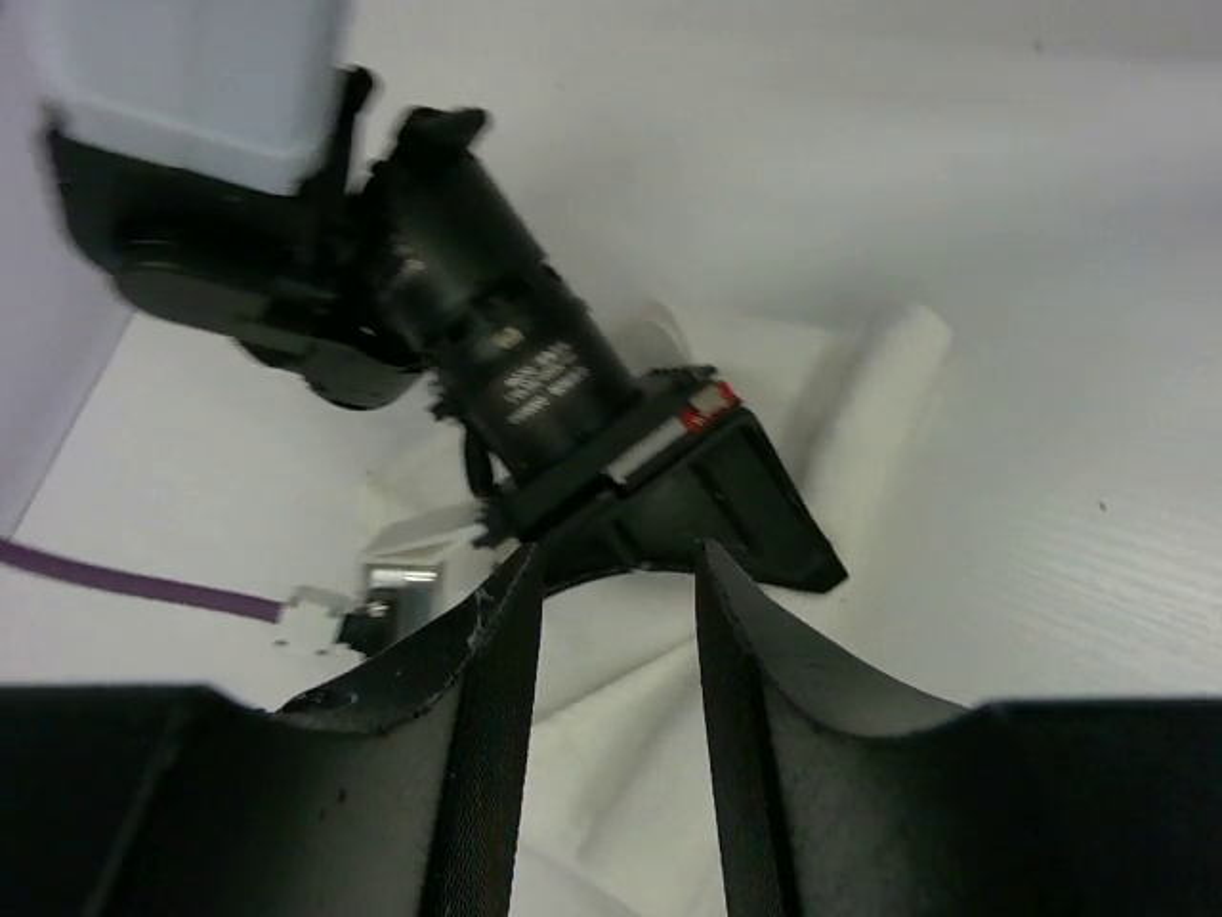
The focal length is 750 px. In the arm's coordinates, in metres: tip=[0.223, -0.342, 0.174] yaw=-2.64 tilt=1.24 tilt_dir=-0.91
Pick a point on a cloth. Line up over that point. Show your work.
Cloth: at (617, 812)
Where the gripper would land: (796, 629)
Gap right in the picture ~ -0.077 m
Gap up in the picture ~ -0.068 m
Picture right, in the arm's axes = (cos(yaw), sin(yaw)) = (cos(-2.64), sin(-2.64)) = (-0.877, -0.481)
Picture up, in the arm's axes = (-sin(yaw), cos(yaw)) = (0.481, -0.877)
Move = gap right * picture right + gap up * picture up = -0.077 * (-0.877, -0.481) + (-0.068) * (0.481, -0.877) = (0.035, 0.097) m
Goal = tip + move = (0.223, -0.342) + (0.035, 0.097) = (0.258, -0.245) m
Distance to move = sqrt(0.035**2 + 0.097**2) = 0.103 m
Lined up before moving (within 0.02 m)? 0.103 >= 0.02, so no
